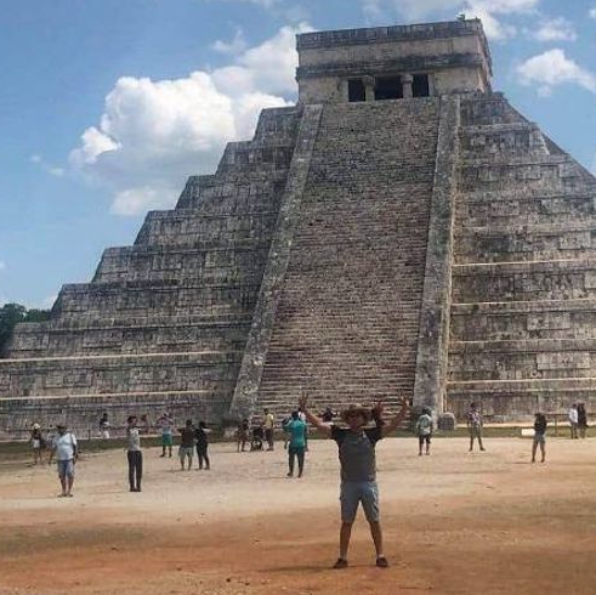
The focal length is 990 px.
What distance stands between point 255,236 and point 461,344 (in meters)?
9.39

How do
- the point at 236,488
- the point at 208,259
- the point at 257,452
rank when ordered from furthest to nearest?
the point at 208,259
the point at 257,452
the point at 236,488

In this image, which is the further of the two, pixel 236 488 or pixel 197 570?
pixel 236 488

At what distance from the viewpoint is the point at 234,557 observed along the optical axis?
871cm

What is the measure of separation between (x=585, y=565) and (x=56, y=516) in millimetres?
7016

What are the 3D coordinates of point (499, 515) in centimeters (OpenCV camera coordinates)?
(219, 236, 1072)

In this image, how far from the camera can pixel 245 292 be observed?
105 ft

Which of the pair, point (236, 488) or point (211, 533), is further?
point (236, 488)

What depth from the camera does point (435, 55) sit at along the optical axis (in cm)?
4043

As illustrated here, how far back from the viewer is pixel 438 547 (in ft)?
29.0

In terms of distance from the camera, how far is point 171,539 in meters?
10.00

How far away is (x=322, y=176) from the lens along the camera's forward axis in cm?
3558

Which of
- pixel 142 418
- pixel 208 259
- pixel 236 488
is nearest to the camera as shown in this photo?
pixel 236 488

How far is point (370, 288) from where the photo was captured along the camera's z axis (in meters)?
29.9

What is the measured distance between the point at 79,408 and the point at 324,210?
10.8 metres

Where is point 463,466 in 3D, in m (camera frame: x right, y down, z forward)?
(2.85, 2.92, 17.08)

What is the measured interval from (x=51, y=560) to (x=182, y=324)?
73.1 feet

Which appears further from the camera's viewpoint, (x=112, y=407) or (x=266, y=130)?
(x=266, y=130)

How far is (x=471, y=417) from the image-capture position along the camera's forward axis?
827 inches

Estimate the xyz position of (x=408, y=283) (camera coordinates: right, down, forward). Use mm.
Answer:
(3311, -421, 29635)

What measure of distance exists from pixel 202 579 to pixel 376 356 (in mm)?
19491

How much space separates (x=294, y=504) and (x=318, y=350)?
1527cm

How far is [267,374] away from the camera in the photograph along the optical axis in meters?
27.2
